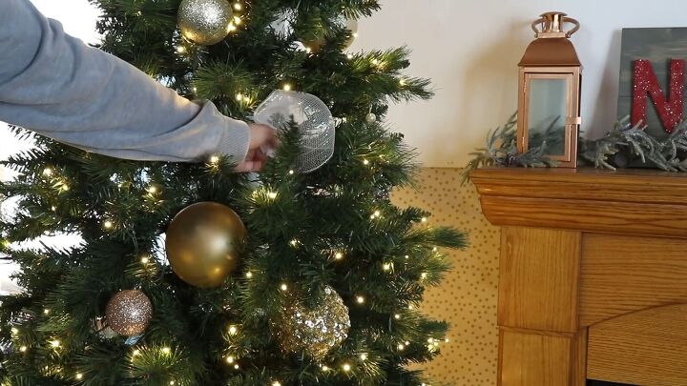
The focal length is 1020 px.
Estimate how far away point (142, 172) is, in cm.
184.3
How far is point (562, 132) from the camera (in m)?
2.324
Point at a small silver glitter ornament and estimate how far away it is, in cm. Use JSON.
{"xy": [313, 326], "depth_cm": 178.9}
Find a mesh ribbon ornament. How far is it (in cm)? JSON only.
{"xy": [305, 123], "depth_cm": 182.7}
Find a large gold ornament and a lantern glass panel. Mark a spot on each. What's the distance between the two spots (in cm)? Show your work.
Large gold ornament: at (205, 243), depth ~ 175.7 cm
Lantern glass panel: at (549, 113), depth ~ 233.3 cm
Offset across the image ~ 75.4 cm
Depth offset = 233.3 - 175.7 = 57.6 cm
Distance = sqrt(offset across the image**2 + depth offset**2) = sqrt(75.4**2 + 57.6**2) = 94.9 cm
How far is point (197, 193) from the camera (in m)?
1.902
